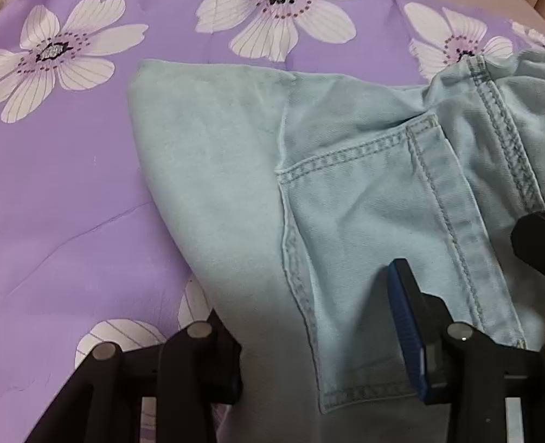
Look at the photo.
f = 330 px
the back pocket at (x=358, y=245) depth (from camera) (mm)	127
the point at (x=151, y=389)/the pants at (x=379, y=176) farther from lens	pants at (x=379, y=176)
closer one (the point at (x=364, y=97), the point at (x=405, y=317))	point at (x=405, y=317)
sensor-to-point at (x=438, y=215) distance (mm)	122
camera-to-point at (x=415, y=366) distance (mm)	74
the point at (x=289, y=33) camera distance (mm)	362
